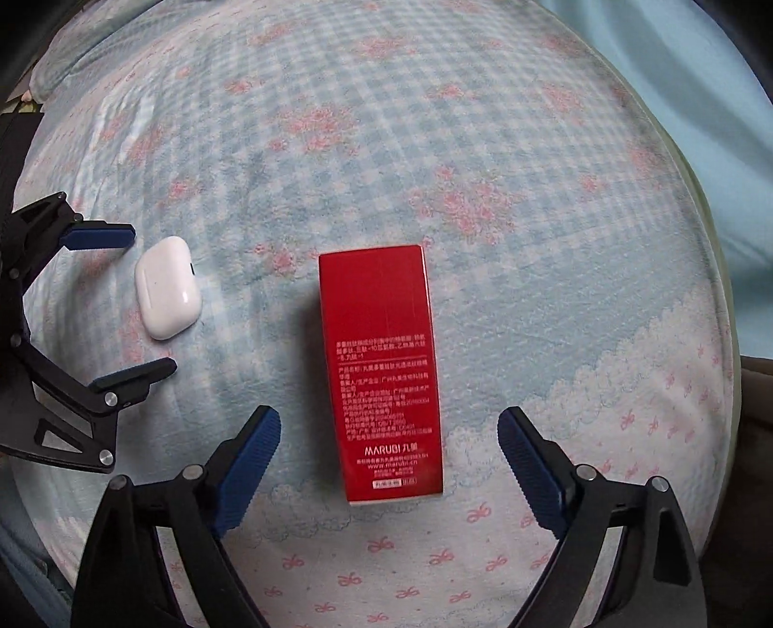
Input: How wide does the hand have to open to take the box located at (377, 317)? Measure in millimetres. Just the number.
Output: 37
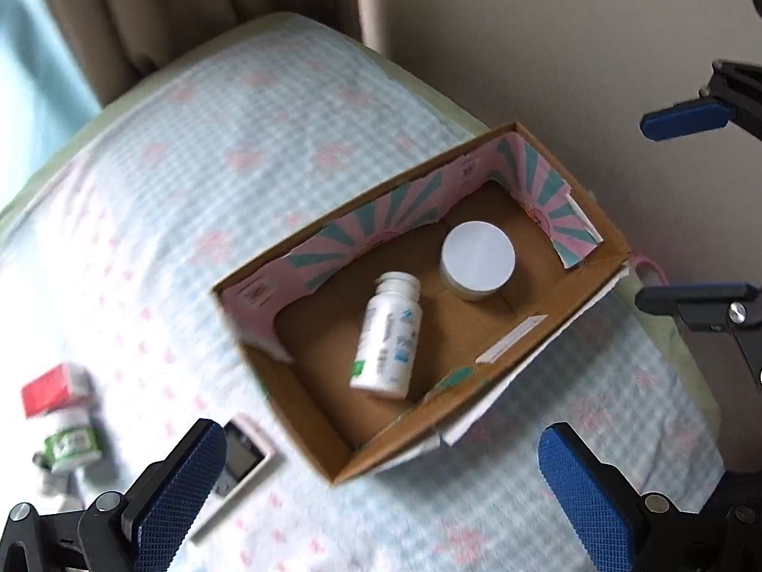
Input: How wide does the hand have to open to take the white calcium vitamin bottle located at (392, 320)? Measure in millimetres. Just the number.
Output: 48
